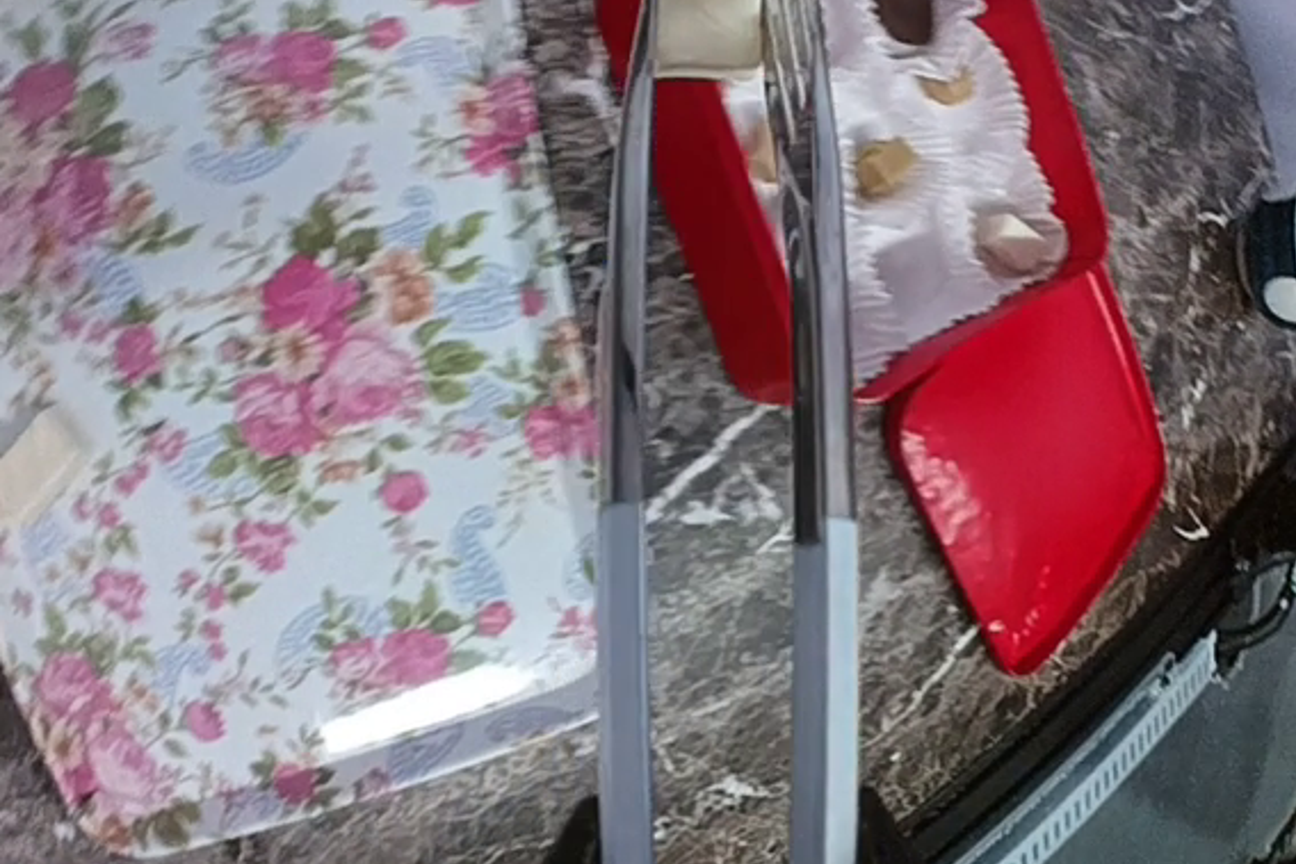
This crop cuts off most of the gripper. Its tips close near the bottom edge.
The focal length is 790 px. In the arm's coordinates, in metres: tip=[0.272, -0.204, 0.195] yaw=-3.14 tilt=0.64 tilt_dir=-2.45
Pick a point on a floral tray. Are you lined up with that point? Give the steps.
Floral tray: pixel (302, 593)
Spot straight below the gripper: (457, 565)
Error right in the image ~ -0.053 m
Error up in the image ~ -0.005 m
Image right, in the arm's axes = (cos(yaw), sin(yaw)) = (cos(-3.14), sin(-3.14)) = (-1.000, -0.002)
Image up, in the arm's axes = (-sin(yaw), cos(yaw)) = (0.002, -1.000)
Move = error right * image right + error up * image up = -0.053 * (-1.000, -0.002) + (-0.005) * (0.002, -1.000) = (0.053, 0.005) m
Target = tip + move = (0.272, -0.204) + (0.053, 0.005) = (0.325, -0.199) m
Distance to move = sqrt(0.053**2 + 0.005**2) = 0.053 m
Lined up (within 0.02 m)? 0.053 >= 0.02, so no
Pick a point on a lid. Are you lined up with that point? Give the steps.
Lid: pixel (1027, 445)
Spot straight below the gripper: (457, 565)
Error right in the image ~ 0.281 m
Error up in the image ~ 0.026 m
Image right, in the arm's axes = (cos(yaw), sin(yaw)) = (cos(-3.14), sin(-3.14)) = (-1.000, -0.002)
Image up, in the arm's axes = (-sin(yaw), cos(yaw)) = (0.002, -1.000)
Move = error right * image right + error up * image up = 0.281 * (-1.000, -0.002) + 0.026 * (0.002, -1.000) = (-0.281, -0.027) m
Target = tip + move = (0.272, -0.204) + (-0.281, -0.027) = (-0.009, -0.231) m
Distance to move = sqrt((-0.281)**2 + (-0.027)**2) = 0.282 m
Lined up (within 0.02 m)? 0.282 >= 0.02, so no
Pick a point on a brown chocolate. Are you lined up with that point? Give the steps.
Brown chocolate: pixel (904, 1)
Spot straight below the gripper: (457, 565)
Error right in the image ~ 0.187 m
Error up in the image ~ 0.231 m
Image right, in the arm's axes = (cos(yaw), sin(yaw)) = (cos(-3.14), sin(-3.14)) = (-1.000, -0.002)
Image up, in the arm's axes = (-sin(yaw), cos(yaw)) = (0.002, -1.000)
Move = error right * image right + error up * image up = 0.187 * (-1.000, -0.002) + 0.231 * (0.002, -1.000) = (-0.187, -0.231) m
Target = tip + move = (0.272, -0.204) + (-0.187, -0.231) = (0.085, -0.435) m
Distance to move = sqrt((-0.187)**2 + (-0.231)**2) = 0.297 m
Lined up (within 0.02 m)? 0.297 >= 0.02, so no
